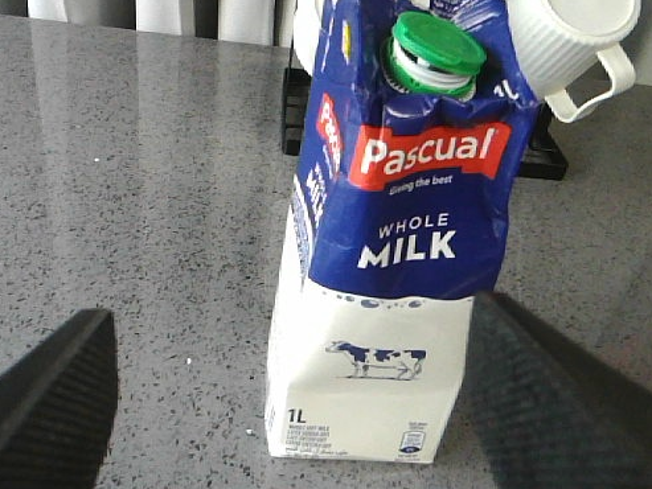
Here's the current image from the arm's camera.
Input: In this picture, how far from the camera is the cup located at (574, 7)? Report lengths in centimetres. Answer in JSON.
Output: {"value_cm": 41.8}
Input: The cup located at (574, 7) — left of the gripper or not? Answer in JSON.
Output: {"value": false}
Input: To aim straight at the cup located at (574, 7), how far up or down in the gripper's frame should the gripper travel? Report lengths in centimetres. Answer in JSON. Positive means up.
Output: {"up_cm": 2.8}
